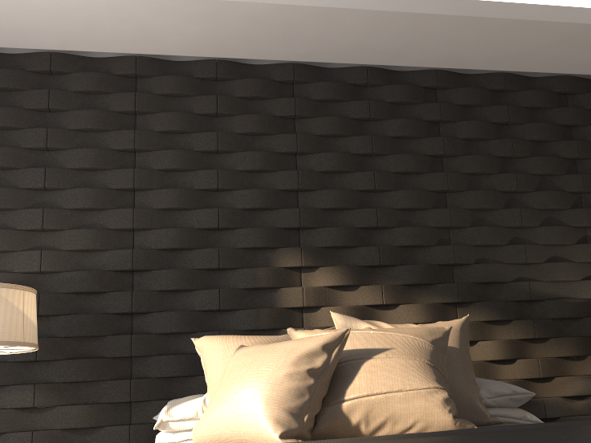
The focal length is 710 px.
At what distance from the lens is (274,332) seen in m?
3.42

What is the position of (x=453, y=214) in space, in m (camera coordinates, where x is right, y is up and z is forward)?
(0.83, 0.04, 3.66)

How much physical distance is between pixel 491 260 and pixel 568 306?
0.47 meters

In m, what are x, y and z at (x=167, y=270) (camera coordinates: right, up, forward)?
(-0.60, -0.23, 3.39)

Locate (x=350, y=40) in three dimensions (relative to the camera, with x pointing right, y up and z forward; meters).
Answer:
(0.28, 0.91, 3.54)

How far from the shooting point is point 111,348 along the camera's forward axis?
329cm

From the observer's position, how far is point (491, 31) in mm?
3479

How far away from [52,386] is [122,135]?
1.21 m

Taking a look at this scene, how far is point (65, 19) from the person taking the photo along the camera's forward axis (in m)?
3.31

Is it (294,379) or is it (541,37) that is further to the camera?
(541,37)

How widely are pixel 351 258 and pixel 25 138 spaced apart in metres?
1.67

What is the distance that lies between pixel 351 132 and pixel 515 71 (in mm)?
1050

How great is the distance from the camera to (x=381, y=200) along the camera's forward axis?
12.0 feet

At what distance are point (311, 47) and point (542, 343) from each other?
6.37 ft

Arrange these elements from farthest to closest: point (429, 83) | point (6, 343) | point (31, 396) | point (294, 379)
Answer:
1. point (429, 83)
2. point (31, 396)
3. point (6, 343)
4. point (294, 379)

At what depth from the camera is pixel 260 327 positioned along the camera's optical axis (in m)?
3.38

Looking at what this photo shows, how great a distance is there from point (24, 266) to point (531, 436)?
2403mm

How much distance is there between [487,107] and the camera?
3866 mm

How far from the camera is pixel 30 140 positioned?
3.47 meters

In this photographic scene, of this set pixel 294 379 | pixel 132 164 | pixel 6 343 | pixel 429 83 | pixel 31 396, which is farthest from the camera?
pixel 429 83

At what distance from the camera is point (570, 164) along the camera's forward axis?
3.87 meters

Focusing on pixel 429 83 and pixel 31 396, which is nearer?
pixel 31 396

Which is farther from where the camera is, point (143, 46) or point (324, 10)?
point (143, 46)
